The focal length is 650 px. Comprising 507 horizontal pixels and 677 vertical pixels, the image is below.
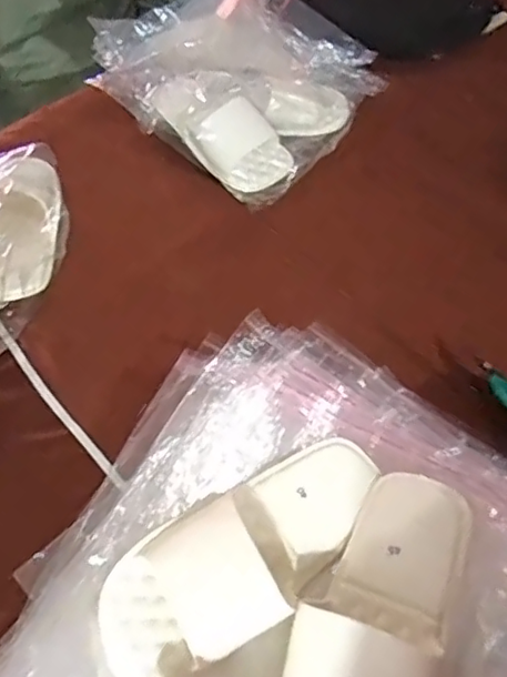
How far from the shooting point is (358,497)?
0.587m

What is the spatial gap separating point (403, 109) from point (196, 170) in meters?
0.307

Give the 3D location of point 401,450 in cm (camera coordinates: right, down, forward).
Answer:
(13.6, 10.3, 61.3)

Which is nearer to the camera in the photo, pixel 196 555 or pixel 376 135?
pixel 196 555

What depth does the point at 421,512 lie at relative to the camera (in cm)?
57.0

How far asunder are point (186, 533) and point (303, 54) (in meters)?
0.775

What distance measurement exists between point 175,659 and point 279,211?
1.757ft

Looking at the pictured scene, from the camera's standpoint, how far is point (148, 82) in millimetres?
926

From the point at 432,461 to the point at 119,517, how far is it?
0.931 feet

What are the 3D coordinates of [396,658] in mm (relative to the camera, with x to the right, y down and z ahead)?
(101, 226, 472)

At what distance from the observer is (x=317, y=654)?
0.482 meters

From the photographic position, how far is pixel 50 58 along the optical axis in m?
1.689

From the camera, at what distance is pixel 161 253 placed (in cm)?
78.8

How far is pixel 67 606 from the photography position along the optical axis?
0.518 metres

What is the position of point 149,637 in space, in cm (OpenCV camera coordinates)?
(-8.1, 23.3, 51.0)

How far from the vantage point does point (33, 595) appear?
1.784 feet

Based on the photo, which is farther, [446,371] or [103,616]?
[446,371]

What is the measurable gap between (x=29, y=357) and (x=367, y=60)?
605 mm

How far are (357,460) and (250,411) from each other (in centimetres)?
10.8

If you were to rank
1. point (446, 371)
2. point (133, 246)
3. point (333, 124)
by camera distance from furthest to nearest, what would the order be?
point (333, 124), point (133, 246), point (446, 371)

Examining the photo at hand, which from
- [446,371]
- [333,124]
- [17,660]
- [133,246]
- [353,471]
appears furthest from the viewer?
[333,124]

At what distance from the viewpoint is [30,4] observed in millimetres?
1595

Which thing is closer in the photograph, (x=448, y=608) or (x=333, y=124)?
(x=448, y=608)
